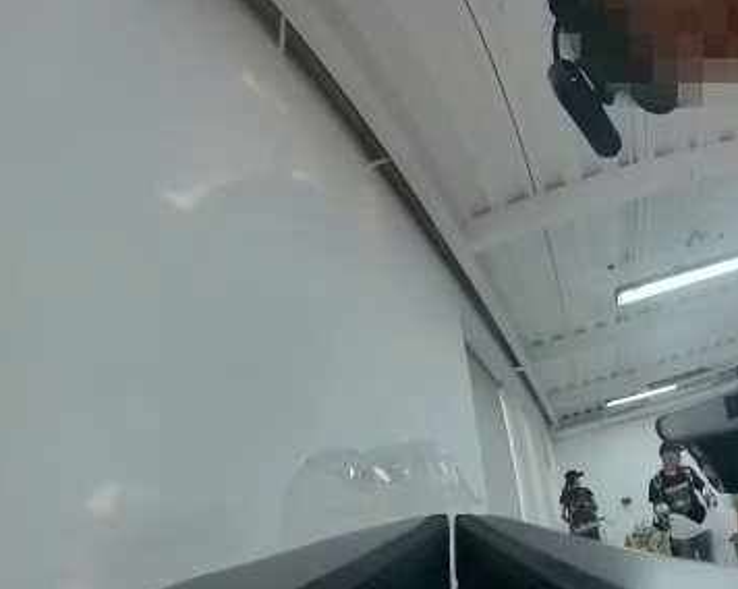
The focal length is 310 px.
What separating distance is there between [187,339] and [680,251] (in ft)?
9.765

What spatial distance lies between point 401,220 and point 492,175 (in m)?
0.574

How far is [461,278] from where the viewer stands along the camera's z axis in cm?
214.5

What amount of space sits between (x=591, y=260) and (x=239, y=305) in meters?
2.323

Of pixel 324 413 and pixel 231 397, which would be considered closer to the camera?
pixel 231 397

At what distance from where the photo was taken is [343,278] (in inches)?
37.90

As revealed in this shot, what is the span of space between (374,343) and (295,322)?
11.77 inches

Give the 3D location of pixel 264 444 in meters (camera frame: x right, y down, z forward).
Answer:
(-0.200, 0.260, 0.532)

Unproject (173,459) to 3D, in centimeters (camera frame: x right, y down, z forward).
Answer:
(-30.2, 22.1, 40.8)

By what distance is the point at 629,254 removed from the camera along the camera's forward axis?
1857mm

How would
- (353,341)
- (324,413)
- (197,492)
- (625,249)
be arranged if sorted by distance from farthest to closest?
(625,249), (353,341), (324,413), (197,492)

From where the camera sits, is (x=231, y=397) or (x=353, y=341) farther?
(x=353, y=341)

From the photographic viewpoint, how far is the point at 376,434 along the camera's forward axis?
0.775 meters

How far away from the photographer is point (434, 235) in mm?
1921

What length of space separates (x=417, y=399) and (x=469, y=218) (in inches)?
49.67

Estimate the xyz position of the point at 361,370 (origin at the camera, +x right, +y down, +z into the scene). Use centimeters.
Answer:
(-2.4, 20.4, 84.8)

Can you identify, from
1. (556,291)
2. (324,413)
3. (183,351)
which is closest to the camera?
(183,351)

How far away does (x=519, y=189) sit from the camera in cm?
165.4

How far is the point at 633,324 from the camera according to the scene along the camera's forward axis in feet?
8.001

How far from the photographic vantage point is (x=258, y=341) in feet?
2.072

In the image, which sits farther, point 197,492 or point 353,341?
point 353,341

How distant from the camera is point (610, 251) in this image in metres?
1.880

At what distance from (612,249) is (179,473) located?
2.575 m
